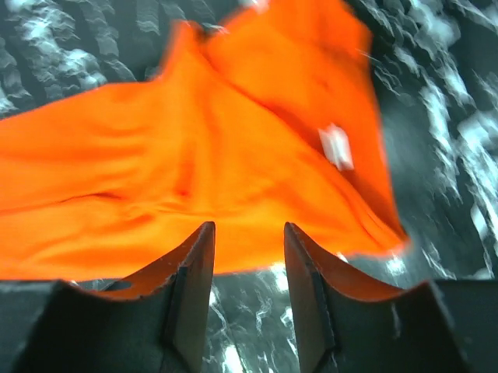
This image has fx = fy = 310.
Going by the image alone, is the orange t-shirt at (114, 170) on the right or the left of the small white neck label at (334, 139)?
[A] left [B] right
A
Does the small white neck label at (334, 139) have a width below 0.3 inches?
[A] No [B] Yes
A
